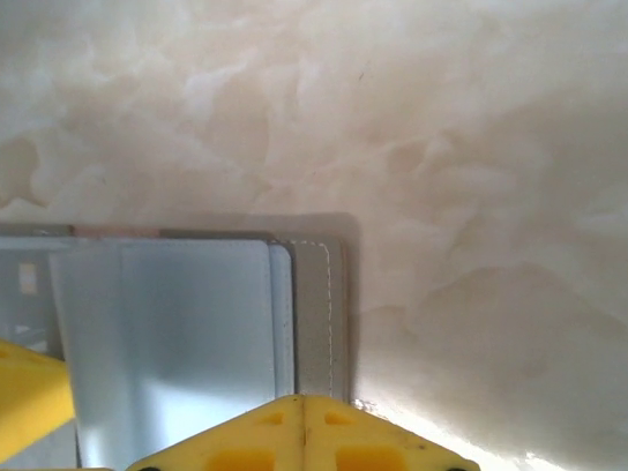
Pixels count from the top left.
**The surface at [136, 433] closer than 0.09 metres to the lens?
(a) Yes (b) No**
(b) No

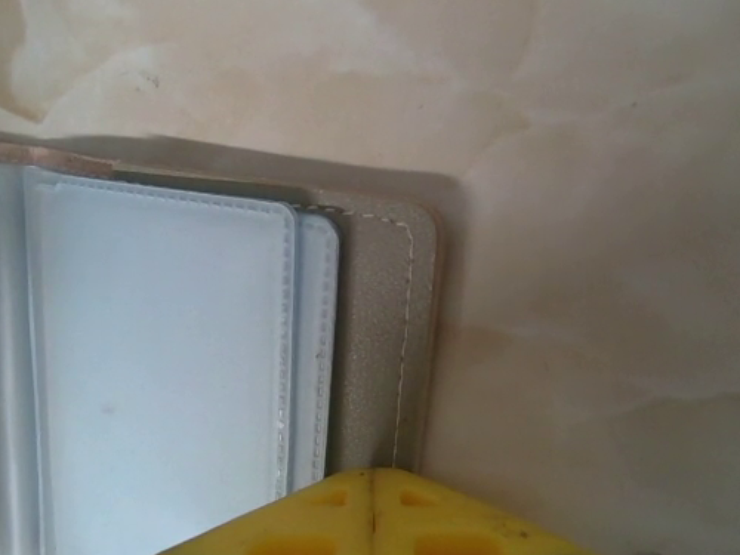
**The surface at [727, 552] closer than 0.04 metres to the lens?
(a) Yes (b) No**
(b) No

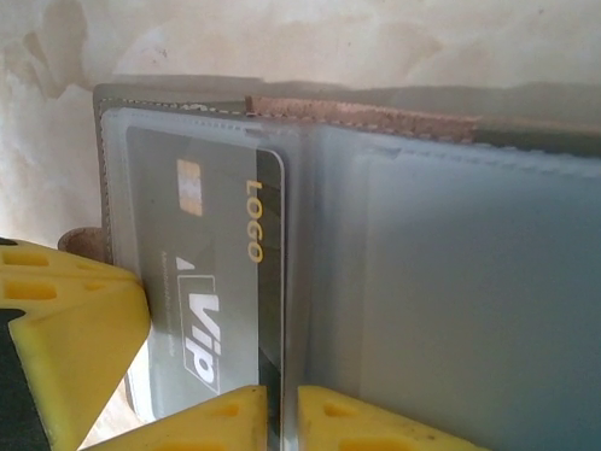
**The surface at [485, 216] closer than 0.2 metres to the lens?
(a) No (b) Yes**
(b) Yes

